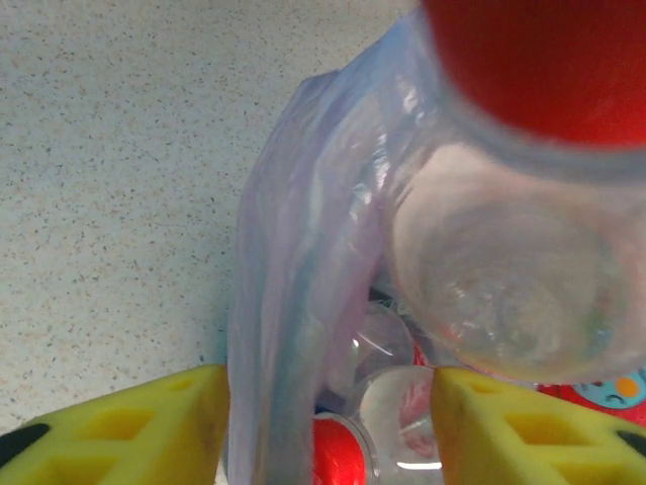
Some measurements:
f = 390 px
(1) Please tell me the depth of pixel (x=79, y=138) as seen from the camera. [inches] Format: JSON
Solution: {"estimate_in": 13.3}
(2) I want to know how far pixel (x=76, y=301) is from pixel (x=590, y=418). [inches] Format: JSON
Solution: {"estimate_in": 13.2}
(3) How much more distant than pixel (x=590, y=418) is pixel (x=189, y=87), in inches? Format: JSON
Solution: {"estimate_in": 12.8}
(4) Pixel (x=76, y=301) or pixel (x=593, y=425): which one is nearer the camera? Format: JSON
Solution: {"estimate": "pixel (x=593, y=425)"}
(5) Estimate the distance from the camera to pixel (x=33, y=82). [inches] Format: JSON
Solution: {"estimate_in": 13.3}
(6) What's the distance to pixel (x=216, y=28) from the camera position, in inches? Format: JSON
Solution: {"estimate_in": 16.6}
(7) Measure pixel (x=216, y=28) to pixel (x=189, y=87), straight line. [inches] Format: JSON
Solution: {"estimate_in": 3.3}
